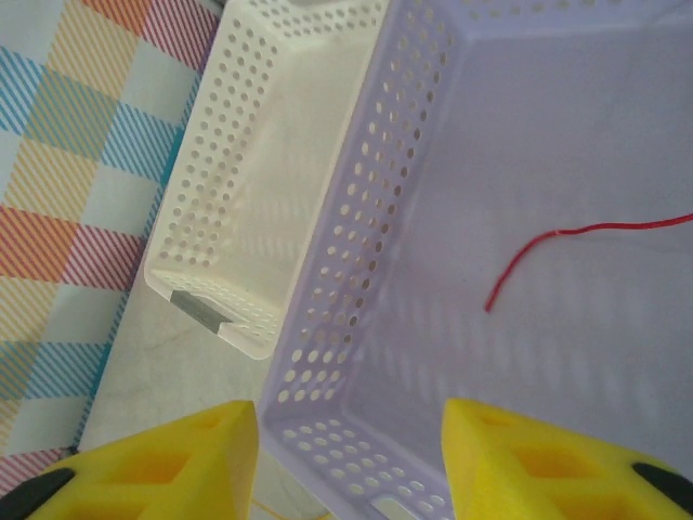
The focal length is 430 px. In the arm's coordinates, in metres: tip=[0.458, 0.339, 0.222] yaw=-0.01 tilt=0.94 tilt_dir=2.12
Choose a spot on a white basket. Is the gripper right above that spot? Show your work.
White basket: pixel (287, 65)
Where the gripper would land: (548, 399)
Error right in the picture: about -0.210 m
Error up in the picture: about 0.340 m
Picture right, in the arm's axes = (cos(yaw), sin(yaw)) = (cos(-0.01), sin(-0.01)) = (1.000, -0.010)
Picture up, in the arm's axes = (-sin(yaw), cos(yaw)) = (0.010, 1.000)
Move = error right * picture right + error up * picture up = -0.210 * (1.000, -0.010) + 0.340 * (0.010, 1.000) = (-0.207, 0.342) m
Goal = tip + move = (0.458, 0.339) + (-0.207, 0.342) = (0.251, 0.681) m
Length of the move = sqrt((-0.207)^2 + 0.342^2) = 0.400 m
Lined up (within 0.02 m)? 0.400 >= 0.02, so no
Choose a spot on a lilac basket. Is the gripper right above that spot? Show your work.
Lilac basket: pixel (511, 121)
Where the gripper would land: (548, 399)
Error right in the picture: about 0.003 m
Error up in the picture: about 0.182 m
Picture right, in the arm's axes = (cos(yaw), sin(yaw)) = (cos(-0.01), sin(-0.01)) = (1.000, -0.010)
Picture up, in the arm's axes = (-sin(yaw), cos(yaw)) = (0.010, 1.000)
Move = error right * picture right + error up * picture up = 0.003 * (1.000, -0.010) + 0.182 * (0.010, 1.000) = (0.005, 0.182) m
Goal = tip + move = (0.458, 0.339) + (0.005, 0.182) = (0.463, 0.521) m
Length of the move = sqrt(0.005^2 + 0.182^2) = 0.182 m
Lined up (within 0.02 m)? 0.182 >= 0.02, so no
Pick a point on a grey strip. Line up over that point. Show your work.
Grey strip: pixel (184, 300)
Where the gripper would land: (548, 399)
Error right in the picture: about -0.260 m
Error up in the picture: about 0.079 m
Picture right, in the arm's axes = (cos(yaw), sin(yaw)) = (cos(-0.01), sin(-0.01)) = (1.000, -0.010)
Picture up, in the arm's axes = (-sin(yaw), cos(yaw)) = (0.010, 1.000)
Move = error right * picture right + error up * picture up = -0.260 * (1.000, -0.010) + 0.079 * (0.010, 1.000) = (-0.259, 0.082) m
Goal = tip + move = (0.458, 0.339) + (-0.259, 0.082) = (0.199, 0.421) m
Length of the move = sqrt((-0.259)^2 + 0.082^2) = 0.272 m
Already lined up (within 0.02 m)? 0.272 >= 0.02, so no
